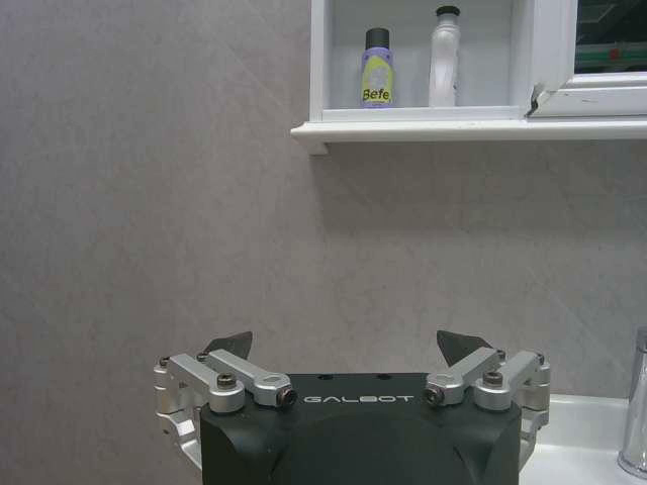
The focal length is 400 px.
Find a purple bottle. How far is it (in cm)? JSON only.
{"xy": [378, 58], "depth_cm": 54.5}
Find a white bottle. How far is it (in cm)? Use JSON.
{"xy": [446, 37], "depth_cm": 53.3}
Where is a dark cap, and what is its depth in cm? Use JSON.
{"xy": [376, 35], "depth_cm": 54.9}
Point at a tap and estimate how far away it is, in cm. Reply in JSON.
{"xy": [632, 459], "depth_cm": 52.1}
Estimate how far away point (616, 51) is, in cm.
50.2
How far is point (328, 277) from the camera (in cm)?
64.1
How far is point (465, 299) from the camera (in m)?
0.612
